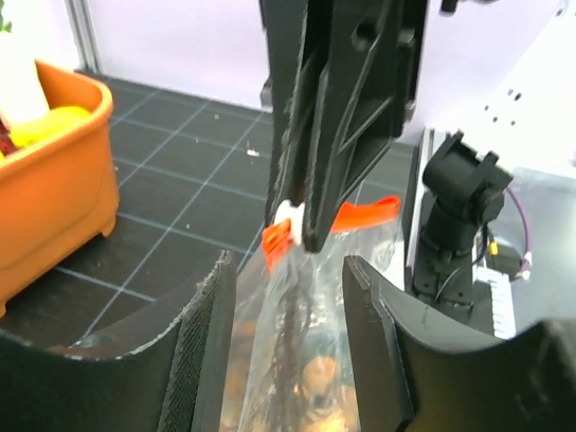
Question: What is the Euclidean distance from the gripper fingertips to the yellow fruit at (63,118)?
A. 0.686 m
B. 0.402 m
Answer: B. 0.402 m

